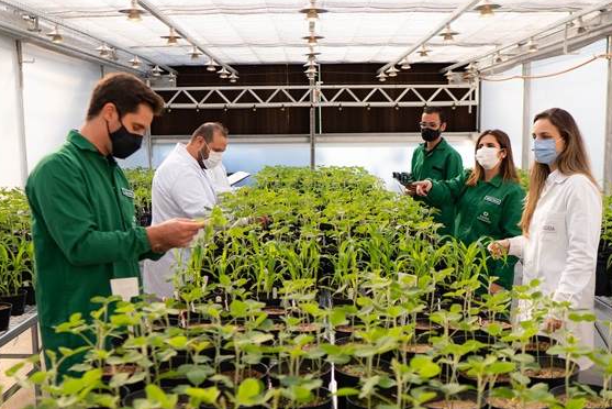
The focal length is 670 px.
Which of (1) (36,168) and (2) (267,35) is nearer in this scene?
(1) (36,168)

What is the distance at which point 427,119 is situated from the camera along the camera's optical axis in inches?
214

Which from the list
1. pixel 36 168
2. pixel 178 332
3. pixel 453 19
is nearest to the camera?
pixel 178 332

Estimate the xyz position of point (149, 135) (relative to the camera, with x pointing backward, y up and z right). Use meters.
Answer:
(-13.34, 1.36, -3.09)

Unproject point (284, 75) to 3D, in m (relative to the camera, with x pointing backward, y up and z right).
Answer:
(-13.24, 2.55, -0.43)

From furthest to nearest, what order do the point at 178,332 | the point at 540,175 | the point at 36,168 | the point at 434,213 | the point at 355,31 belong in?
the point at 355,31 → the point at 434,213 → the point at 540,175 → the point at 36,168 → the point at 178,332

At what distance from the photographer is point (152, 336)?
5.52 ft

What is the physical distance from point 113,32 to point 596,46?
6059mm

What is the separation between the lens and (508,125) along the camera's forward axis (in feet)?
37.5

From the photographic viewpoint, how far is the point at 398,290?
2.00 meters

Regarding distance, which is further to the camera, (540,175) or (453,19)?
(453,19)

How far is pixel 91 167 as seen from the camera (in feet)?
8.25

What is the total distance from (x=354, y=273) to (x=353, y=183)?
442 centimetres

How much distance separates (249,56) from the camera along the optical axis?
11.5 metres

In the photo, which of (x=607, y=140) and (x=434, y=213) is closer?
(x=434, y=213)

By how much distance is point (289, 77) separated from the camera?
43.6 ft

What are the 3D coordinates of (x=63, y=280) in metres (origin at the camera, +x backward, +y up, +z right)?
(-2.47, -0.28, -0.89)

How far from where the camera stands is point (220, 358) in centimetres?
181

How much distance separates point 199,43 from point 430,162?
4844mm

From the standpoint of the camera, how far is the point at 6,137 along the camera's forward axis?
25.8ft

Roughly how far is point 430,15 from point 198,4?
8.29ft

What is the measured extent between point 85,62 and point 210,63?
7.67 feet

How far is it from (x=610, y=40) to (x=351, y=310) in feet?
20.0
